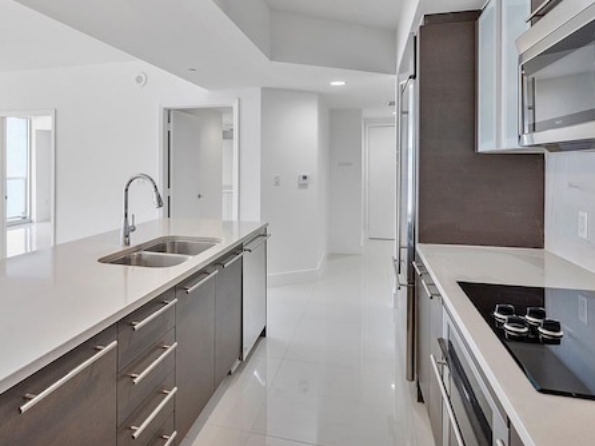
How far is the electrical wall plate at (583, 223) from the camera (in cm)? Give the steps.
Endpoints: (583, 211), (582, 238)
Actual size: about 11.6 cm
Size in pixels = sqrt((583 - 582)^2 + (238 - 211)^2) = 27 px
Focal length: about 400 px
Distance from the camera = focal length * actual size / size in pixels = 400 * 11.6 / 27 = 171.9 cm
